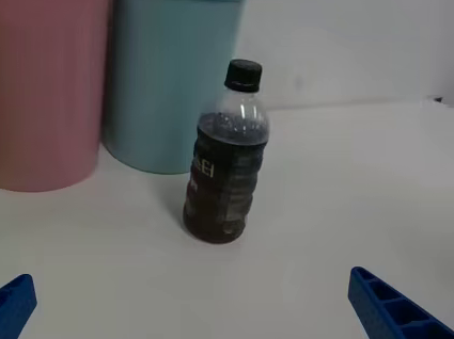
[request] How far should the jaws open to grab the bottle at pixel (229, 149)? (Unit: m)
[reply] Roughly 0.064 m.
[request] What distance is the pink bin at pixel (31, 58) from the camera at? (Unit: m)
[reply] Roughly 0.390 m.
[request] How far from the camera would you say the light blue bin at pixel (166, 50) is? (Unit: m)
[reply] Roughly 0.458 m.
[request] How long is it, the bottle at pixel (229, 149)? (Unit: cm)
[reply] Roughly 18.5 cm.
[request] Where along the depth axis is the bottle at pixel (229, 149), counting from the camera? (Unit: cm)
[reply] Roughly 37.9 cm.
